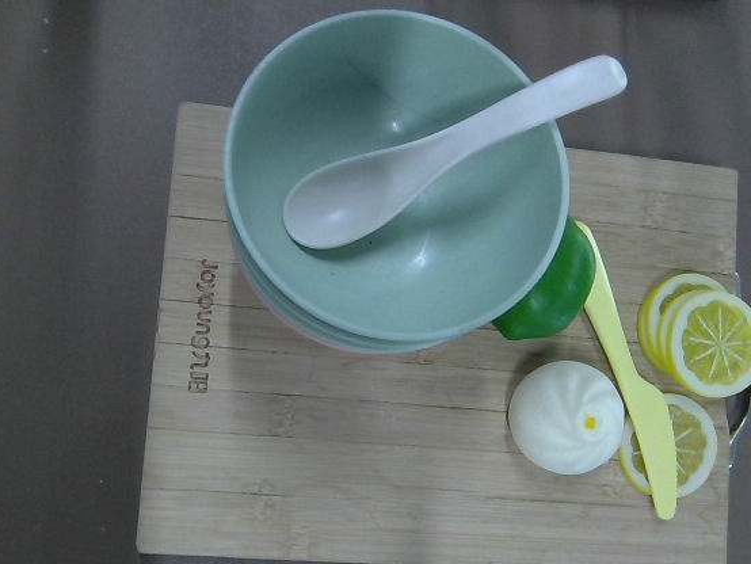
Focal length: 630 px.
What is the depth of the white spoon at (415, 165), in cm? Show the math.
Physical size ≈ 14.9 cm
Endpoints: (287, 229), (618, 64)
Size in the image = √((618 - 287)² + (229 - 64)²) = 370 px
Distance from the camera = focal length · physical size / size in the image = 630 · 14.9 / 370 = 25.4 cm
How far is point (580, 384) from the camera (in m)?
0.328
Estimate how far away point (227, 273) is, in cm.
33.9
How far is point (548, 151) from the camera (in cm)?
25.8
